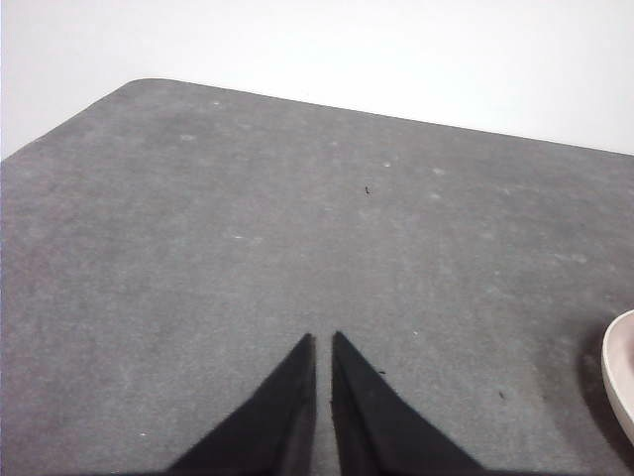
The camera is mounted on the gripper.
<question>Which one is deeper in the image, point (558, 304) or point (46, 386)? Reply in plain English.</question>
<answer>point (558, 304)</answer>
<question>Work out how far point (254, 439) is from the camera's viewpoint. Reply in plain English.</question>
<answer>Looks like 7.4 centimeters.</answer>
<question>Along the viewing direction, how far away is point (298, 409)? Reply in plain English.</question>
<answer>8.8 centimeters or so.</answer>
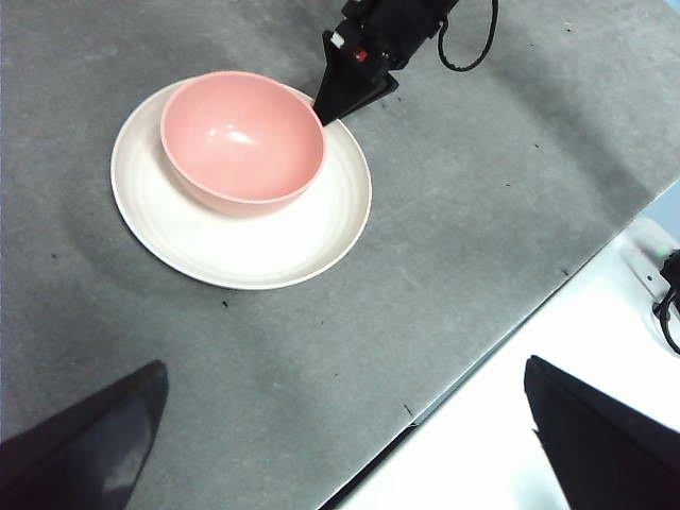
<question>Which one is deeper in the image, the bowl at (241, 136) or point (21, 219)? Reply in plain English.</question>
<answer>the bowl at (241, 136)</answer>
<question>Work out how far point (431, 277) is from the camera's viewpoint. Reply in plain English.</question>
<answer>Looks like 42.4 centimeters.</answer>
<question>Along the viewing direction, how far away is point (434, 442)? Reply in plain English.</question>
<answer>35.6 centimeters or so.</answer>
